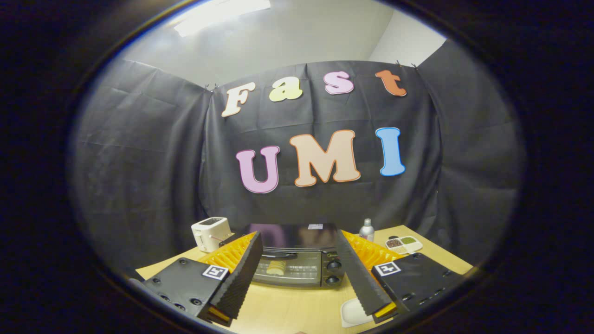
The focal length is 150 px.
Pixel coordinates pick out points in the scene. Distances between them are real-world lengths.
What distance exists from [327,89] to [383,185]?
73.0 cm

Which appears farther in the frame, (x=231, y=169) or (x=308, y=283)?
(x=231, y=169)

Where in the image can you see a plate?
(354, 312)

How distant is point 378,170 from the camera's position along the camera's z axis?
0.746 m

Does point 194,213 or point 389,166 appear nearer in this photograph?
point 389,166

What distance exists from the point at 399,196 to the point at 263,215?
821mm

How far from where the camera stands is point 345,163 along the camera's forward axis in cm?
78.1

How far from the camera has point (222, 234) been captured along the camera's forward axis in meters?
0.671

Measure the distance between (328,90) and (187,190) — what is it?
119.0 centimetres

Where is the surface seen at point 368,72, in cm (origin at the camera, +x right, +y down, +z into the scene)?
(45.4, -78.0, 72.7)

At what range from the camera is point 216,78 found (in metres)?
1.038

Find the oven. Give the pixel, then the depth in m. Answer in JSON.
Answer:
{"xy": [297, 259], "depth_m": 0.325}

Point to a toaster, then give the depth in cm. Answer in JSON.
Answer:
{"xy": [211, 233], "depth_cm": 57.6}

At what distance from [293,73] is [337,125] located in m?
0.573

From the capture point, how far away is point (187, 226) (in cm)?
74.4

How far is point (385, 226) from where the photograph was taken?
739 mm

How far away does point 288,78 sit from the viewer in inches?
33.87

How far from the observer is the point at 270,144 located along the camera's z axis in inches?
34.53

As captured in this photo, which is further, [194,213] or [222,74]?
[222,74]

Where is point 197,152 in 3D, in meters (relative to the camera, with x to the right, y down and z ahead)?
(-0.769, -0.172, 0.934)
